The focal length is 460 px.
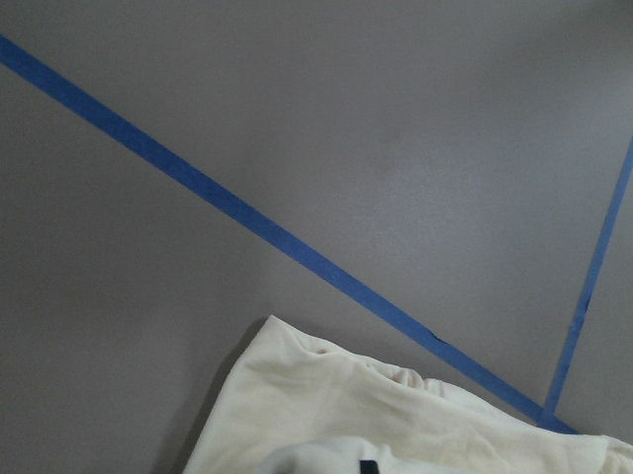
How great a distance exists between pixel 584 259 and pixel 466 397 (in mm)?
141

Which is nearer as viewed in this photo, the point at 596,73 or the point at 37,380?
the point at 37,380

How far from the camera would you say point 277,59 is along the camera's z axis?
23.6 cm

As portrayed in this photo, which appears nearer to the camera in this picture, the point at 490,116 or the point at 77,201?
the point at 77,201

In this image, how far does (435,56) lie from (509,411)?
21.6cm

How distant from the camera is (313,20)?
0.809 ft

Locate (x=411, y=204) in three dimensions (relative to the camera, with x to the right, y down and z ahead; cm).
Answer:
(5.3, -2.0, 25.9)

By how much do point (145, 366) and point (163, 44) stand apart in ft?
0.478

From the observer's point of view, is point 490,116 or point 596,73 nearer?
point 490,116

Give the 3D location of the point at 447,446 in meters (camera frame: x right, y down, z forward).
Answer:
(0.066, 0.105, 0.233)

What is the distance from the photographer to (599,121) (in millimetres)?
333

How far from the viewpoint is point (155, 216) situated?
20.4 centimetres

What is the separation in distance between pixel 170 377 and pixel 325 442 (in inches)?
2.93

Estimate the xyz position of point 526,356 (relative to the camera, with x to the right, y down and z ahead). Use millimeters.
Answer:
(128, 71, 280)

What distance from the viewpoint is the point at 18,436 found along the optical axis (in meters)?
0.175

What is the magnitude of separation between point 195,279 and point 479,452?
171mm

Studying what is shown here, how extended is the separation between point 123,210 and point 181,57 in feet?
0.255

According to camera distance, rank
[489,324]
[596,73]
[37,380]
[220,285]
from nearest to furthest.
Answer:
[37,380], [220,285], [489,324], [596,73]

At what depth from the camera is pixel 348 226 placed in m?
0.241

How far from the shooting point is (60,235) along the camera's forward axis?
188 mm

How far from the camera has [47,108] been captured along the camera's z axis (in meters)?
0.191

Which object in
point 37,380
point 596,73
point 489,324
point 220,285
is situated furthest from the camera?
point 596,73

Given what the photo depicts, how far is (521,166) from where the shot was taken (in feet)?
0.972
